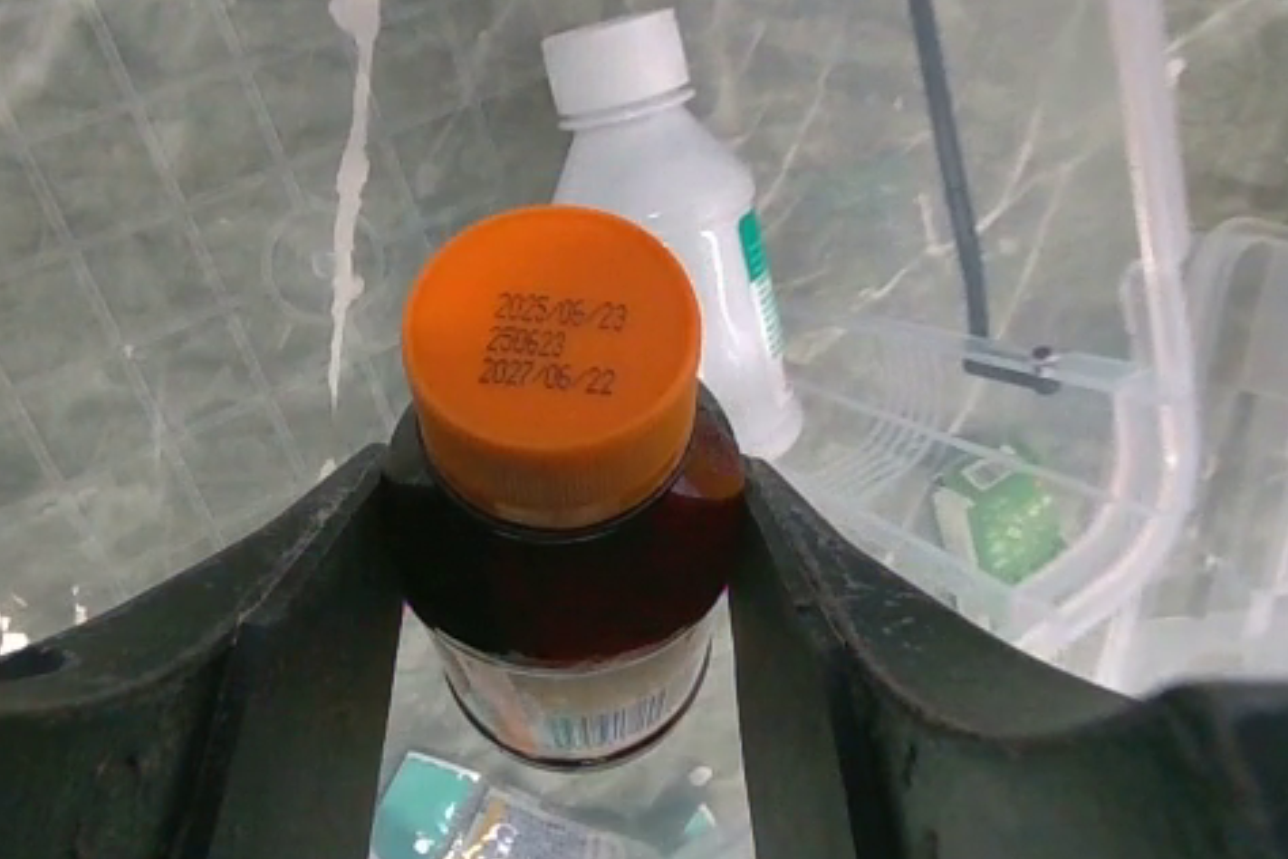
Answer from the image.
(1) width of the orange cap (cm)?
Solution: ~3 centimeters.
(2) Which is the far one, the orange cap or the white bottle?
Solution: The white bottle.
